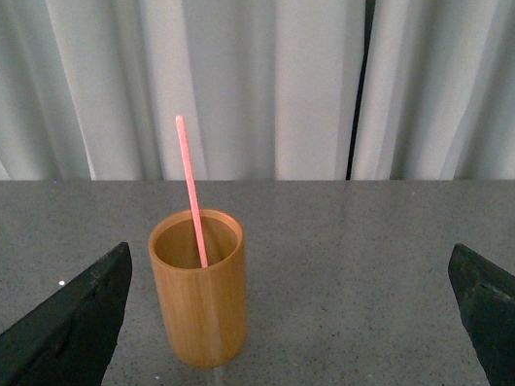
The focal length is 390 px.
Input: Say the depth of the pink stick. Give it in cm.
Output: 35.0
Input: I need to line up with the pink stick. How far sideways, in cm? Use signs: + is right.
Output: -7.3
